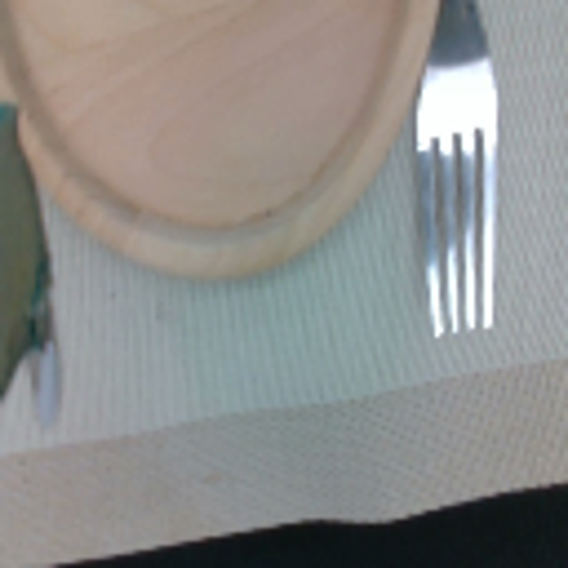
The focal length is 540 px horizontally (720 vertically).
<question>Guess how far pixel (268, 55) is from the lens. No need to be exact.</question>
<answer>15 centimetres</answer>
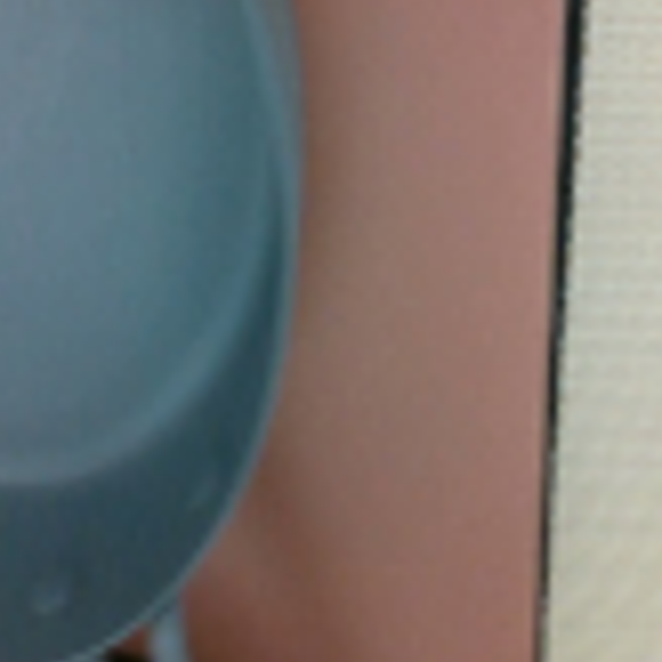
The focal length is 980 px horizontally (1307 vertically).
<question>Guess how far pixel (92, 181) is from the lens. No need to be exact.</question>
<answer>18 centimetres</answer>
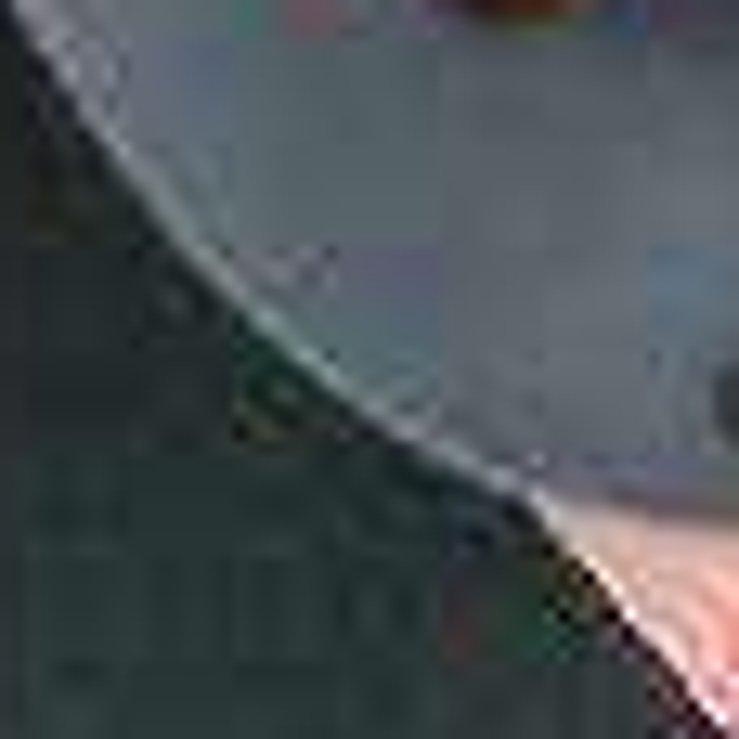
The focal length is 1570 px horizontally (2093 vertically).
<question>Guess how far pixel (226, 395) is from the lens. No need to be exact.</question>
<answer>19 centimetres</answer>
